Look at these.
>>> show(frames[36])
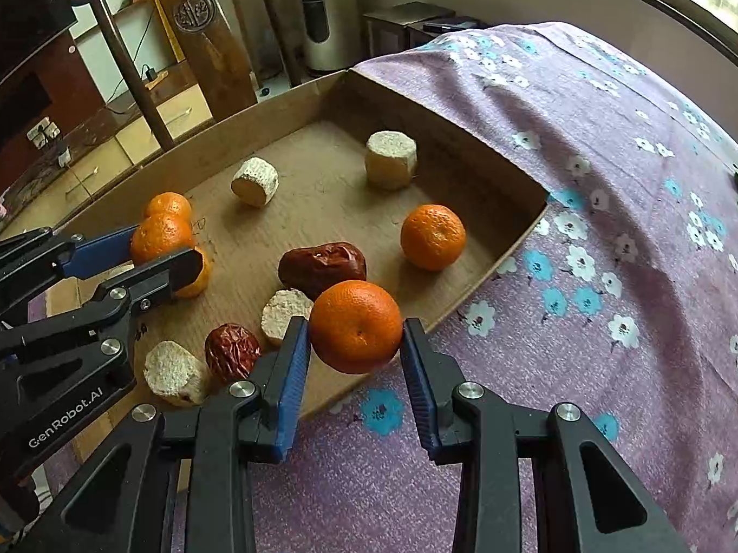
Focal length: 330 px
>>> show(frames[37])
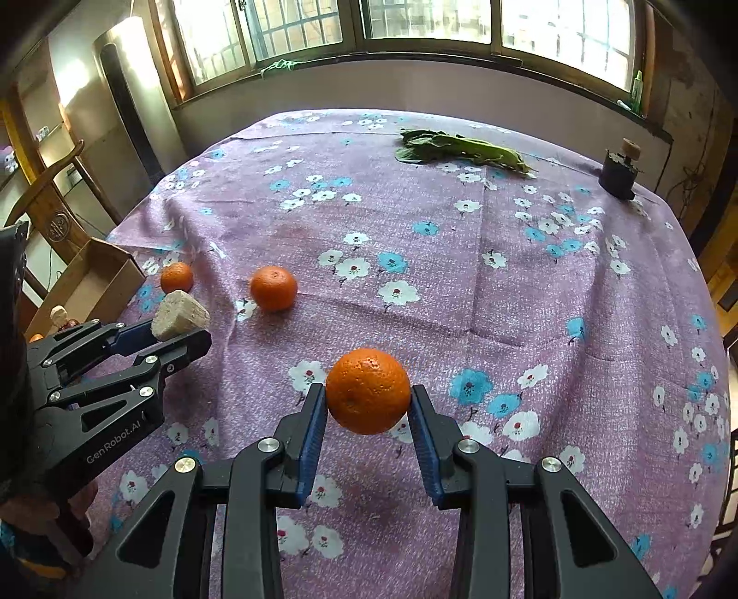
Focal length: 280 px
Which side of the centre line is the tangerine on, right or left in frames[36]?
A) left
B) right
A
